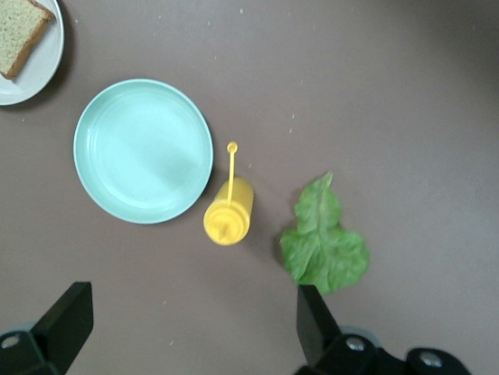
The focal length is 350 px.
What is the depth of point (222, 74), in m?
0.48
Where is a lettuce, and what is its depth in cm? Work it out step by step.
Pixel: (325, 255)
Edges: (299, 201), (341, 287)
Size in the image = √((341 - 299)² + (287 - 201)²) = 96 px
Real size ≈ 13.9 cm
Depth = focal length × real size / size in the image = 350 × 13.9 / 96 = 50.7 cm
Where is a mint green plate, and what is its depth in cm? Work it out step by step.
Pixel: (143, 144)
Edges: (110, 86), (175, 215)
Size in the image = √((175 - 110)² + (215 - 86)²) = 144 px
Real size ≈ 19.8 cm
Depth = focal length × real size / size in the image = 350 × 19.8 / 144 = 48.1 cm
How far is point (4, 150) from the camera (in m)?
0.53
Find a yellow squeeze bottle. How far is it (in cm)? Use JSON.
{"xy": [228, 216], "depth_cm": 34.8}
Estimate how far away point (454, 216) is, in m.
0.47
